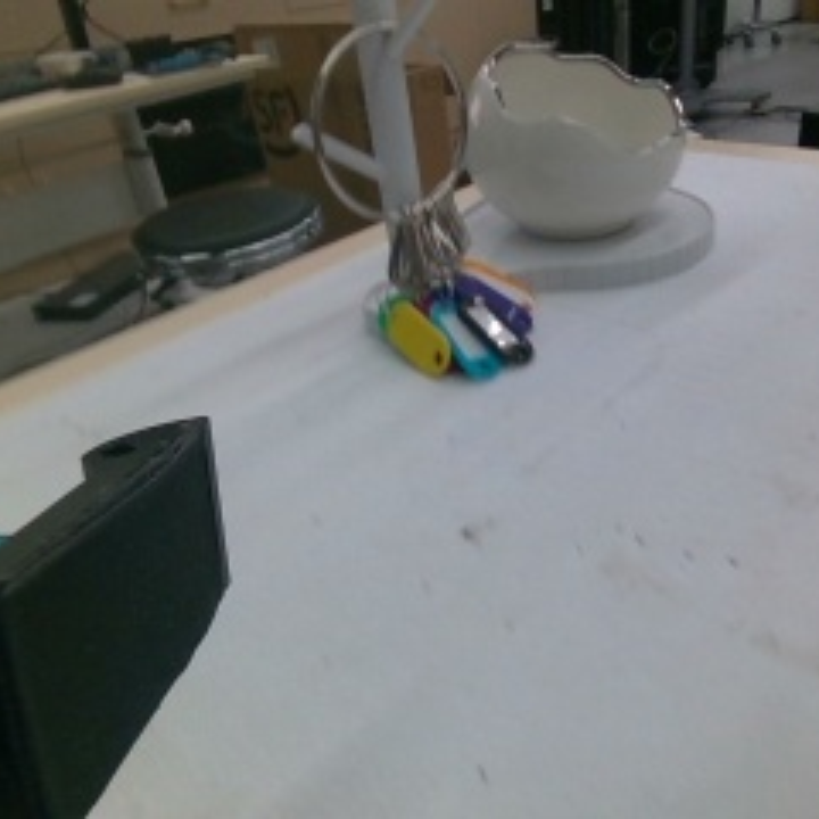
Prompt: Planning a pinch grasp: is the bowl @ (578, 127) narrower than the 0.063 m finger gap?
Response: No.

Prompt: Now find how far the yellow tag @ (424, 346) is from the bowl @ (578, 127).
Response: Around 0.148 m.

